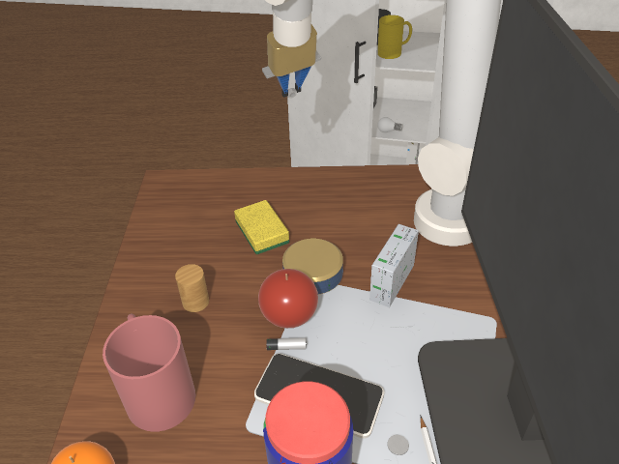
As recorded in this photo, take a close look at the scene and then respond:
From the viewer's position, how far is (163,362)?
734 mm

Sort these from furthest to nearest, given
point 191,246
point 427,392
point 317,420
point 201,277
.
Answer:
1. point 191,246
2. point 201,277
3. point 427,392
4. point 317,420

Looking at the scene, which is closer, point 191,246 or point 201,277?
point 201,277

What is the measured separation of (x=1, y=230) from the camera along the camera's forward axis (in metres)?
2.138

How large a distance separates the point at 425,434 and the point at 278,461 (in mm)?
212

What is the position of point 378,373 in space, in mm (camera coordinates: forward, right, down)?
(740, 84, 174)

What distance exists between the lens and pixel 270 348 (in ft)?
2.493

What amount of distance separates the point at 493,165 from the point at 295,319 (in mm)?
298

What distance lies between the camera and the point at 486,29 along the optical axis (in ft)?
2.322

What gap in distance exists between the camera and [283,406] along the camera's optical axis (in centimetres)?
54.7

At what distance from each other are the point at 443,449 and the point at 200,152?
6.506 feet

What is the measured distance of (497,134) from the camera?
0.658 metres

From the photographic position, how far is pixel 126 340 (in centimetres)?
68.3

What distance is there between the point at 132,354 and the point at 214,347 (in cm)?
11.2

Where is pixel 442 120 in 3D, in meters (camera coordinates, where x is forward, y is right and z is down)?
(0.805, 0.176, -0.148)

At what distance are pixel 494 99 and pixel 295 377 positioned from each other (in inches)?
15.49

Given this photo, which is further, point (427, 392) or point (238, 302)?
point (238, 302)

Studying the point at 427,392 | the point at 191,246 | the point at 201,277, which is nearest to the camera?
the point at 427,392

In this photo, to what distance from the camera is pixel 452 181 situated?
2.705 feet

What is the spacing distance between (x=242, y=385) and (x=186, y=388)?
0.080 meters

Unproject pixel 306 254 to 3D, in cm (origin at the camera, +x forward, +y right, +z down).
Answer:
(84.4, -0.5, 3.2)

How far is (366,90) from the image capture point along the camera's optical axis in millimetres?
1695
